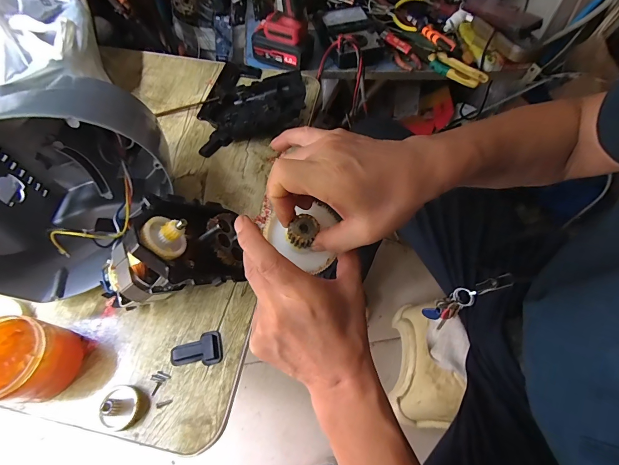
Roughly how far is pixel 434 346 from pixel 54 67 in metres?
0.811

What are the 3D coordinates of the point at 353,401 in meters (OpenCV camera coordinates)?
(0.035, 0.133, 0.247)

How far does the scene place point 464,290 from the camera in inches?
20.35

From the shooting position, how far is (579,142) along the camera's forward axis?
337mm

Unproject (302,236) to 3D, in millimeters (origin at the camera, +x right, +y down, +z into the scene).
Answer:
(-7, 4, 297)

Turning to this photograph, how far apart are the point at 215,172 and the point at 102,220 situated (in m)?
0.182

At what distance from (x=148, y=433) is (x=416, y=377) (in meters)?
0.528

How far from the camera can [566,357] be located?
28.5 centimetres

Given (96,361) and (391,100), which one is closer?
(96,361)

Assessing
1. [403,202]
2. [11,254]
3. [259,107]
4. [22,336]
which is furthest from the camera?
[259,107]

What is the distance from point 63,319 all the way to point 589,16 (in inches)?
58.71

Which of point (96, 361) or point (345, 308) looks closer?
point (345, 308)

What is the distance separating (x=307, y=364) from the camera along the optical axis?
25.6 cm

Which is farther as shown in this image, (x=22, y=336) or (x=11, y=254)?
(x=11, y=254)

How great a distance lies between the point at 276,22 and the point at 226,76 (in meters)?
0.147

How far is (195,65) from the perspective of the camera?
685 mm

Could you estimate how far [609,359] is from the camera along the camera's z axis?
0.820 feet

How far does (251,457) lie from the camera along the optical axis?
706 millimetres

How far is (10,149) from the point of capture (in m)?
0.438

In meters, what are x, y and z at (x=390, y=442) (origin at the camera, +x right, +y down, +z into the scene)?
(0.061, 0.160, 0.240)

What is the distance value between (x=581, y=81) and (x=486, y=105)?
0.257 meters

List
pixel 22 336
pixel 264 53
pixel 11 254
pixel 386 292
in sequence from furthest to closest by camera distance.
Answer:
pixel 386 292 → pixel 264 53 → pixel 11 254 → pixel 22 336

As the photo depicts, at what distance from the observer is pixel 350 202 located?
0.239 metres
